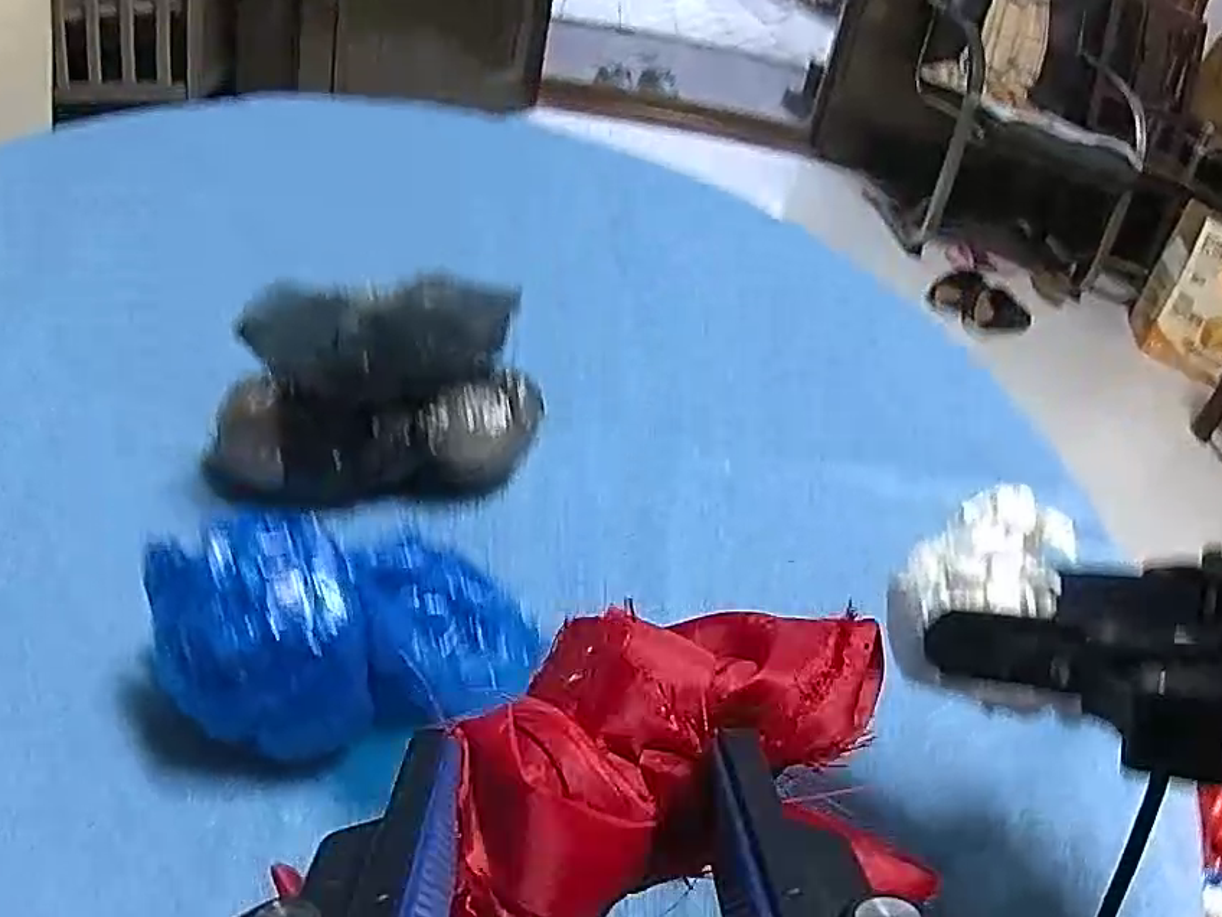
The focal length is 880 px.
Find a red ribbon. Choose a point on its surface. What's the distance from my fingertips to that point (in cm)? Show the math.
Where the fingertips would meet: at (572, 763), depth ~ 13.1 cm
Red ribbon: at (587, 790), depth ~ 11.6 cm
Ahead = object depth - fingertip depth = 11.6 - 13.1 = -1.5 cm
Right of the fingertips ~ 0.2 cm
Down from the fingertips ~ 0.0 cm
Distance = sqrt(ahead**2 + right**2 + down**2) = sqrt((-1.5)**2 + 0.2**2 + 0.0**2) = 1.5 cm
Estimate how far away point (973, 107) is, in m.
1.860
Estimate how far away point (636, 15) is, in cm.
265.5
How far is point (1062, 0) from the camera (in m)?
2.052
